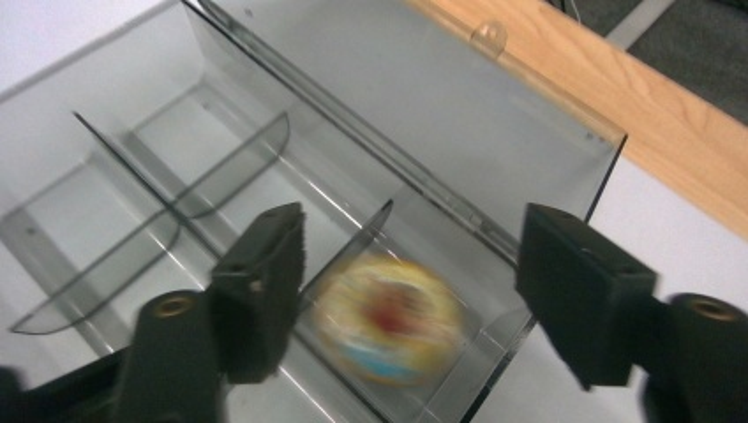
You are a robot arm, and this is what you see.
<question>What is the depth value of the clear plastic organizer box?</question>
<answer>17.1 cm</answer>
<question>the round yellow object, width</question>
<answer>5.3 cm</answer>
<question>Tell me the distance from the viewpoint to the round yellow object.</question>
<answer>14.7 cm</answer>
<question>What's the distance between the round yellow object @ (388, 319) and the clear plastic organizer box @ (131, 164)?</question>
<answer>13.3 cm</answer>
